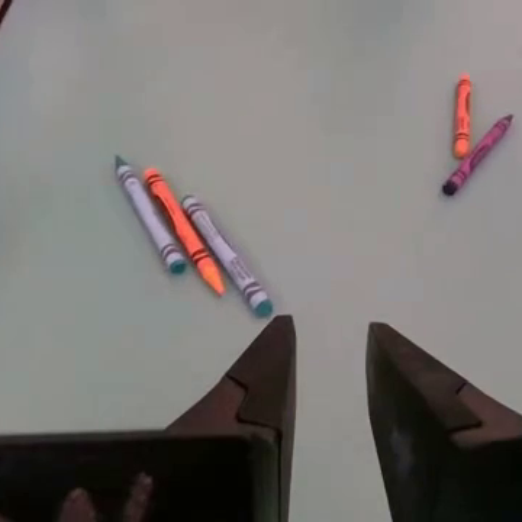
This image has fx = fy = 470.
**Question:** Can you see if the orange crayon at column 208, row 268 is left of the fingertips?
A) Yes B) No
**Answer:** A

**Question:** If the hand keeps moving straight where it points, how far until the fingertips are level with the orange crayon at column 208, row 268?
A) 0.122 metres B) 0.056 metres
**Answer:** A

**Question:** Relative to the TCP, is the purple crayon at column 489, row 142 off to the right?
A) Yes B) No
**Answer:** A

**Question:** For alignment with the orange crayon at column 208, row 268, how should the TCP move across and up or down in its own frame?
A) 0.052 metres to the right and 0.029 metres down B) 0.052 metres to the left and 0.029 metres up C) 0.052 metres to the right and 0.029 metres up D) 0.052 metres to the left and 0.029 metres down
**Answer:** D

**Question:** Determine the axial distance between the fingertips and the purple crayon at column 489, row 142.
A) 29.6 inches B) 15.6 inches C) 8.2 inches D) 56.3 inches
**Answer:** C

